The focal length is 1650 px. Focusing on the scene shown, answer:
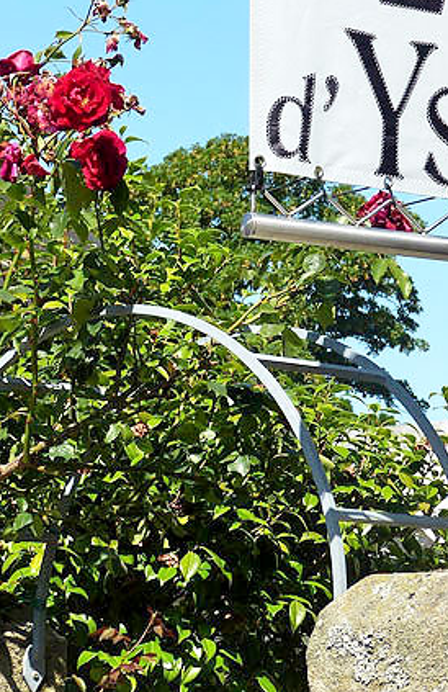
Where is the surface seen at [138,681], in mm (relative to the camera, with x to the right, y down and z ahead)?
(-269, 1048, 5240)

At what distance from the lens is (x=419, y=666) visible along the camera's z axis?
104 inches

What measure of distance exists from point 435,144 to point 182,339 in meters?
1.51

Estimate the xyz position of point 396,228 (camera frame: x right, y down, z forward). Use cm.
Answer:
(32, -22, 307)

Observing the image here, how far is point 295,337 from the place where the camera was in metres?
3.54

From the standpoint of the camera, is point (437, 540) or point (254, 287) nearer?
point (254, 287)

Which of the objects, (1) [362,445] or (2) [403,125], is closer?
(2) [403,125]

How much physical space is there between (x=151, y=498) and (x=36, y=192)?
4.24ft

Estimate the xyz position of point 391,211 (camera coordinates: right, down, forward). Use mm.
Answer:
(310, -248, 3043)

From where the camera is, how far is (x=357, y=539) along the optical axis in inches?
197

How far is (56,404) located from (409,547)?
1.92 meters

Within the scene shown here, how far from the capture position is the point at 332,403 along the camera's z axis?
5.72 metres

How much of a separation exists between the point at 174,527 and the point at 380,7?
2.08 meters

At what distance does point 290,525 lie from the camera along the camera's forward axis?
5141 millimetres

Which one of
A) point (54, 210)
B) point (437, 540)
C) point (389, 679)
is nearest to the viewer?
point (389, 679)

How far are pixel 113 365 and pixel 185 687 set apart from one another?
1.29 m

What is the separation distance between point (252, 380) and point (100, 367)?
58 cm

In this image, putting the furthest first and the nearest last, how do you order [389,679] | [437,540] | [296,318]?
1. [437,540]
2. [296,318]
3. [389,679]

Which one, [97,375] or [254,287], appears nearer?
[97,375]

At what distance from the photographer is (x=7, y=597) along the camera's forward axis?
402 centimetres

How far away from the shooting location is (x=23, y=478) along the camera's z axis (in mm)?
3915

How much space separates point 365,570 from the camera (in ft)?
17.7

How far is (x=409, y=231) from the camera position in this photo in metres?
2.98
